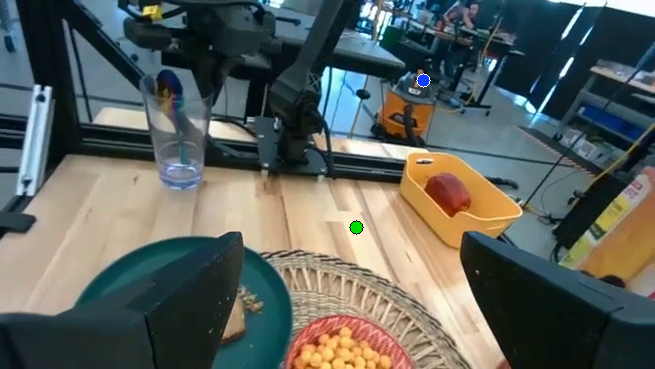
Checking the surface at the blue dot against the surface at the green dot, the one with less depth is the surface at the green dot.
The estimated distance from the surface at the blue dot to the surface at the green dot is 109.2 in.
